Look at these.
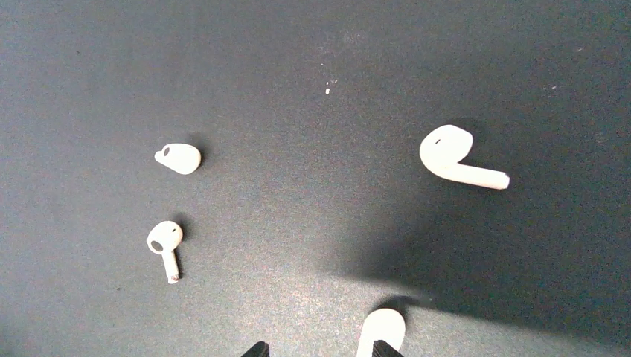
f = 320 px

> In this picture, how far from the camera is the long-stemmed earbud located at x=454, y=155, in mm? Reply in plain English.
The camera's distance to the long-stemmed earbud located at x=454, y=155 comes out to 112 mm.
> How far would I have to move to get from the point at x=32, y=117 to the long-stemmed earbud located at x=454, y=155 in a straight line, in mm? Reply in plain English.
A string stretched from the point at x=32, y=117 to the long-stemmed earbud located at x=454, y=155 would measure 283 mm.
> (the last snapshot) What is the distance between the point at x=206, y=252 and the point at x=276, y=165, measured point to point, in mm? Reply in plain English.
The point at x=206, y=252 and the point at x=276, y=165 are 62 mm apart.
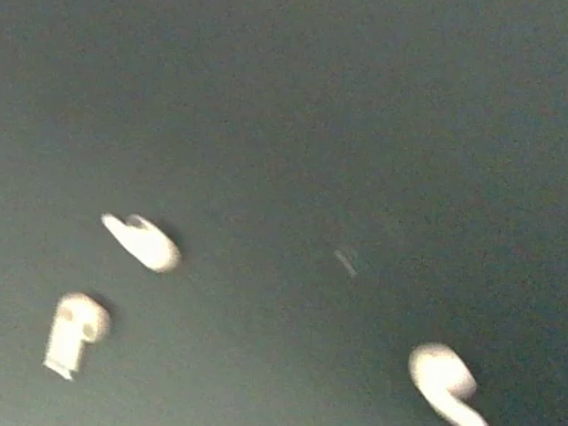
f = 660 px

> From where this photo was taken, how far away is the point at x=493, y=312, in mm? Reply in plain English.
From the lens, the point at x=493, y=312 is about 282 mm away.
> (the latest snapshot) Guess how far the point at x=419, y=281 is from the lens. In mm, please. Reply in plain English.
From where the picture was taken, the point at x=419, y=281 is about 289 mm away.
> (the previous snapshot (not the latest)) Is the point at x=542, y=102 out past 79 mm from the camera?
Yes.
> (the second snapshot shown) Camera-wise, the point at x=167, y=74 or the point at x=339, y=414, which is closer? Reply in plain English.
Of the point at x=339, y=414 and the point at x=167, y=74, the one nearer the lens is the point at x=339, y=414.
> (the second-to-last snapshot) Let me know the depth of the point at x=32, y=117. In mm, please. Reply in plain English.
From the lens, the point at x=32, y=117 is about 233 mm away.
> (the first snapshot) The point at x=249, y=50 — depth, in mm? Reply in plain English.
The picture puts the point at x=249, y=50 at a depth of 157 mm.
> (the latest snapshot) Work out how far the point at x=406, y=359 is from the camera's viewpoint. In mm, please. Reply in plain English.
The point at x=406, y=359 has a depth from the camera of 278 mm.
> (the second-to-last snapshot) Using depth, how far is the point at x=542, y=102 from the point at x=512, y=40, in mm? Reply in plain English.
Measured in 3D, the distance from the point at x=542, y=102 to the point at x=512, y=40 is 24 mm.
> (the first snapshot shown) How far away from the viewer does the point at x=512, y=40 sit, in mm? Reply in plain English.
The distance between the lens and the point at x=512, y=40 is 113 mm.
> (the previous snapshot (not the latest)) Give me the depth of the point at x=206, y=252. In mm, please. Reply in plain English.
Judging by eye, the point at x=206, y=252 is 170 mm from the camera.
